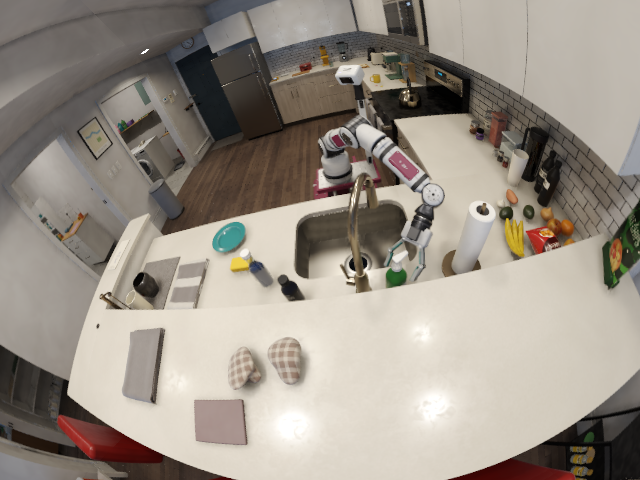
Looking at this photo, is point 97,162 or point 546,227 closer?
point 546,227

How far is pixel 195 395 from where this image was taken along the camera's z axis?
0.55 meters

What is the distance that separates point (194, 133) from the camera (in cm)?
413.5

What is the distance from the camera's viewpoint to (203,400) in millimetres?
528

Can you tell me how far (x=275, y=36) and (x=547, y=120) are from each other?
3.96 m

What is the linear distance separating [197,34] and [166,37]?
4.711ft

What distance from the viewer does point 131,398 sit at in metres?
0.54

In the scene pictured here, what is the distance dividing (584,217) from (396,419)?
111.5 centimetres

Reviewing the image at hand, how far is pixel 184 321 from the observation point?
728 mm

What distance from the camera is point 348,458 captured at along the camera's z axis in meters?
0.39

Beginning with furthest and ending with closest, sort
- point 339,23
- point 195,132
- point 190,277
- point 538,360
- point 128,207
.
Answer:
1. point 195,132
2. point 339,23
3. point 128,207
4. point 190,277
5. point 538,360

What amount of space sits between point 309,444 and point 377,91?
8.362ft

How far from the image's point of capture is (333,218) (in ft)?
3.74

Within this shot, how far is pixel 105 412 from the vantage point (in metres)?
0.52

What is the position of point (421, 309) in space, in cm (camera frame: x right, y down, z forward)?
(26.5, 18.2, 58.1)

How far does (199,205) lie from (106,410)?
302.0 cm

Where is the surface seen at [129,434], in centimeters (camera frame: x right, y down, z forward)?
(-66.5, 67.9, 46.2)

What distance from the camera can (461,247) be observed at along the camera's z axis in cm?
64.9

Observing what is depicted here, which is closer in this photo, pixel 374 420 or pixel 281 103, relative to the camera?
pixel 374 420

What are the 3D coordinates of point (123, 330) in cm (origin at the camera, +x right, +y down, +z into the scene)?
(-84.8, 39.0, 75.8)

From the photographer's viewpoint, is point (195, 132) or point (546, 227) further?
point (195, 132)

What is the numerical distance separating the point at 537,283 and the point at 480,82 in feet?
4.65

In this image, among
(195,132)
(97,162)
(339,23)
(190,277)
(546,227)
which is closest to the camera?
(546,227)
